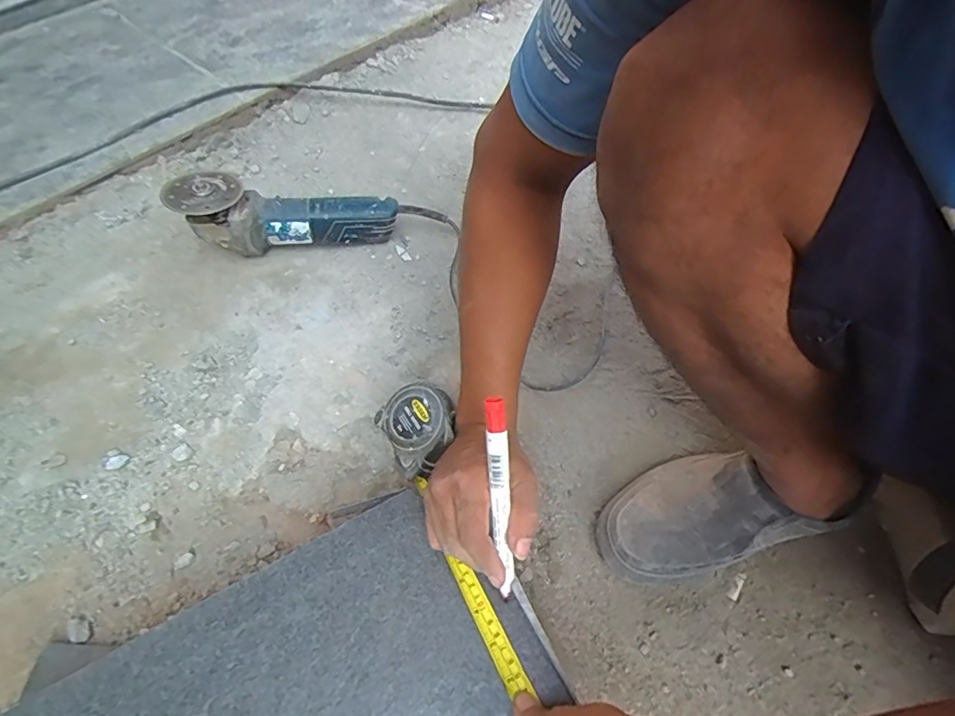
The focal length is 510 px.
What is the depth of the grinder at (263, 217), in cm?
69.4
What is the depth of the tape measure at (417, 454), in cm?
42.8
